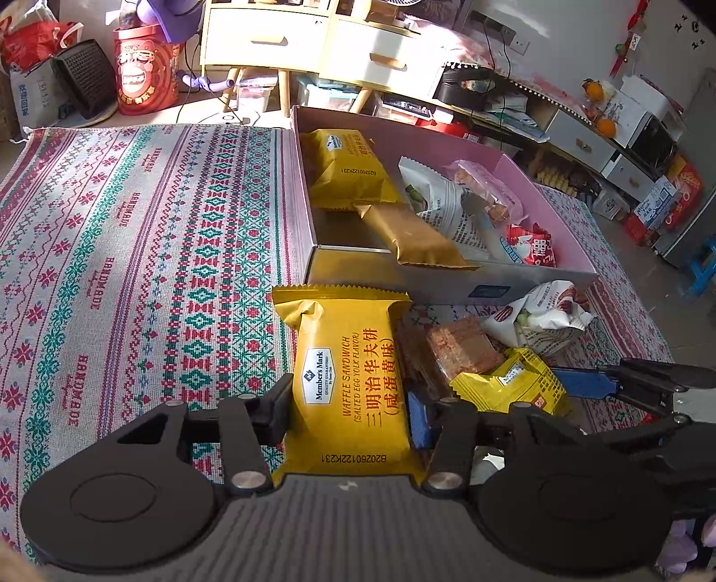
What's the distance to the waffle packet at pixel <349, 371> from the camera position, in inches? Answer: approx. 5.1 inches
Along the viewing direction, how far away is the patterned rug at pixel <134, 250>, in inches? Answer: approx. 7.3 inches
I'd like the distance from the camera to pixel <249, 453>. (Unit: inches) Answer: approx. 2.7 inches
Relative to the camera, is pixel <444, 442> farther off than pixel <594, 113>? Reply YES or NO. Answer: NO
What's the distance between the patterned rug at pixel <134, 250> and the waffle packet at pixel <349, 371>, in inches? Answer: approx. 6.5 inches
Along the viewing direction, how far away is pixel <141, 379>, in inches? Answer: approx. 5.6 inches
